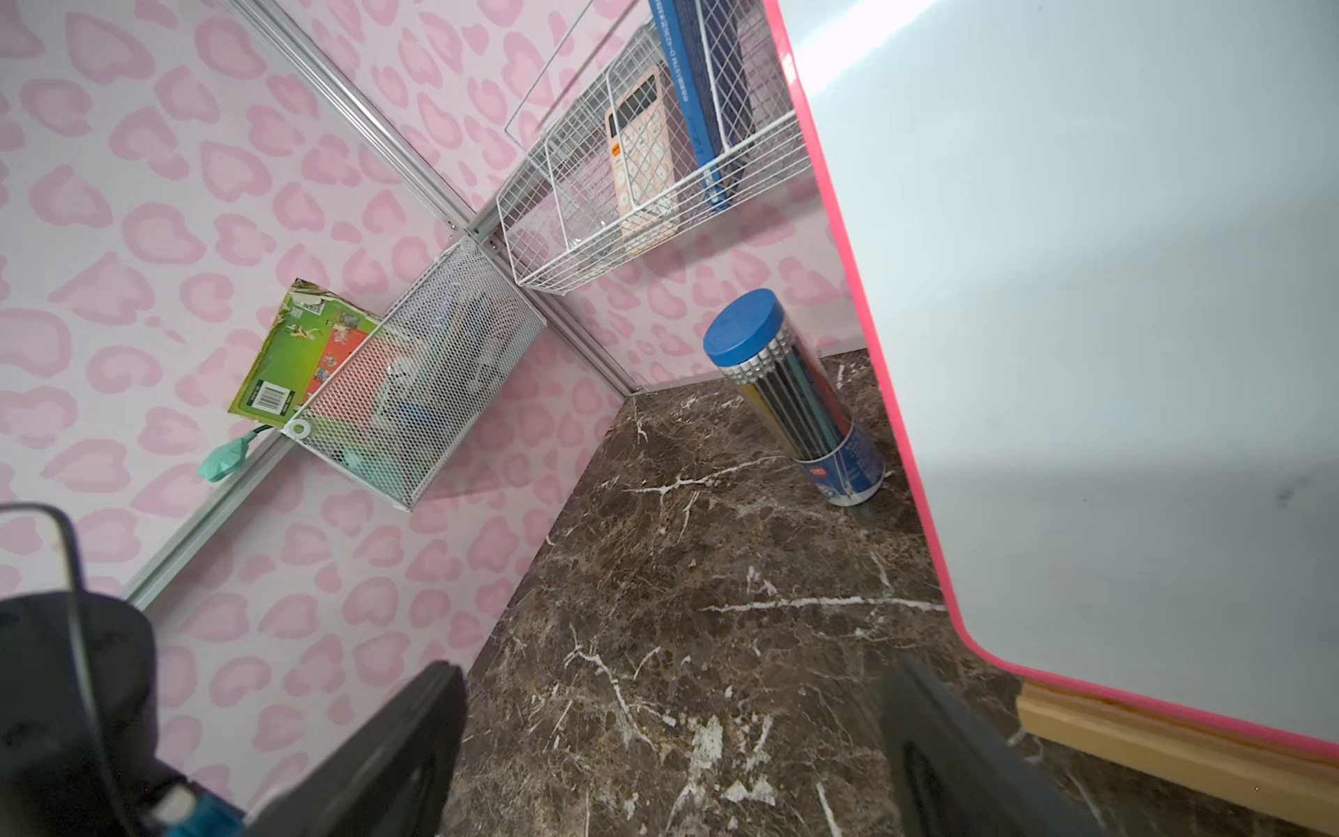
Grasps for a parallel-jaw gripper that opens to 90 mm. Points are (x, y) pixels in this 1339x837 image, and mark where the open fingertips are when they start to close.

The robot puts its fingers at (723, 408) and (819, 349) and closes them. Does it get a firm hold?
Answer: No

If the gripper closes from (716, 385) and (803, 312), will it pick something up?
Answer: Yes

